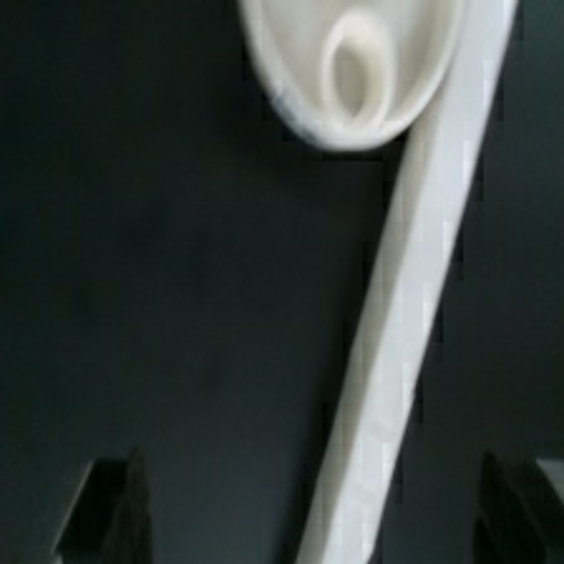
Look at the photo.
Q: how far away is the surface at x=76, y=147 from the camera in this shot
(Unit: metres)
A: around 0.188 m
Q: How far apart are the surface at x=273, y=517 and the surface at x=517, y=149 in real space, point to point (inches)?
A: around 6.9 in
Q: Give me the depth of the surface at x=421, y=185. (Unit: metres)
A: around 0.181 m
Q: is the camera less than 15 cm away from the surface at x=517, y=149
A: no
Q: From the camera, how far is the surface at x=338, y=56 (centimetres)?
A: around 19.1 cm
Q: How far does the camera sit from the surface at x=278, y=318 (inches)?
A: around 8.2 in
